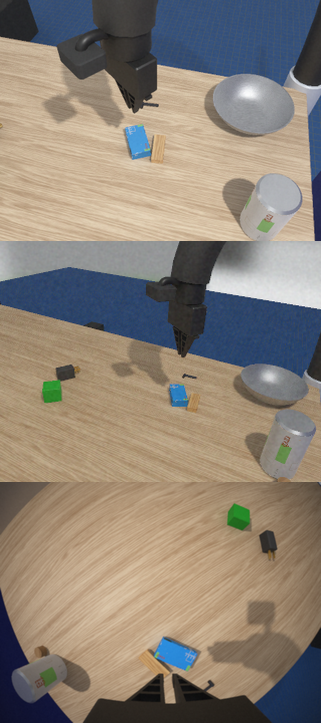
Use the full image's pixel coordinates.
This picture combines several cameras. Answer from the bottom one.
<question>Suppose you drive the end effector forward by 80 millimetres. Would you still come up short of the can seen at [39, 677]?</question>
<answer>nope</answer>
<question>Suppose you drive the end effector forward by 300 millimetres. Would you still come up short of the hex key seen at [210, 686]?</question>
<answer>nope</answer>
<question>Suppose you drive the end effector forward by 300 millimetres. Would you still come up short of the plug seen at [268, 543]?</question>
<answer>nope</answer>
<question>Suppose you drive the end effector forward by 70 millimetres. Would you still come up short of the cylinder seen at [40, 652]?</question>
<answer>yep</answer>
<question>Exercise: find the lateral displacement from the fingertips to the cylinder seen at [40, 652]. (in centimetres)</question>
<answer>left by 27.4 centimetres</answer>
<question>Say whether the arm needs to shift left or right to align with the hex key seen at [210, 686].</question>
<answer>right</answer>
